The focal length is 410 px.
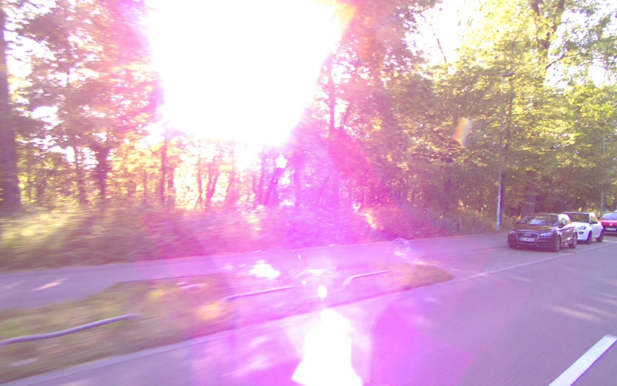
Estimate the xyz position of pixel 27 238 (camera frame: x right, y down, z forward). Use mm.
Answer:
(-5817, 897, 8010)

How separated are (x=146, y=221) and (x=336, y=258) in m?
5.10

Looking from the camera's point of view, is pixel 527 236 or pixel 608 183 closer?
pixel 527 236

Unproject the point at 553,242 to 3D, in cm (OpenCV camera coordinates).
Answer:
(896, 175, 1547)

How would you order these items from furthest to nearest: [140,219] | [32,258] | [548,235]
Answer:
[548,235] → [140,219] → [32,258]

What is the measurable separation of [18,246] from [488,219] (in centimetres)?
2158

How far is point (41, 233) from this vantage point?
8481mm

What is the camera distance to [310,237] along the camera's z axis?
13269 mm

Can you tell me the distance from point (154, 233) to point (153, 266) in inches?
51.1

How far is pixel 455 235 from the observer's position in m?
19.4

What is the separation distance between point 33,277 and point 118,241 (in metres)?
2.20

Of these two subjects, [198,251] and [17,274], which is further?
[198,251]

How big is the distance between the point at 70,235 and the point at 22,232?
0.92 metres

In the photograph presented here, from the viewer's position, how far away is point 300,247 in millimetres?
12407

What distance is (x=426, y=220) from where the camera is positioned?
18.9m

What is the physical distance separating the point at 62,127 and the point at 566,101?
27393 millimetres

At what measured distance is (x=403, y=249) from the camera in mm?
13660

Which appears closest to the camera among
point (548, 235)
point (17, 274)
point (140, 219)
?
point (17, 274)

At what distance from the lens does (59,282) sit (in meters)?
6.73

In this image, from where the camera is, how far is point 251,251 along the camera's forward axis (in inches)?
444

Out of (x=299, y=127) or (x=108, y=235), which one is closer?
(x=108, y=235)

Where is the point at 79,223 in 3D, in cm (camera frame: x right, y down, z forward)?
(-546, 69, 932)

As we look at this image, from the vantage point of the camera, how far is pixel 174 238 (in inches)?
393
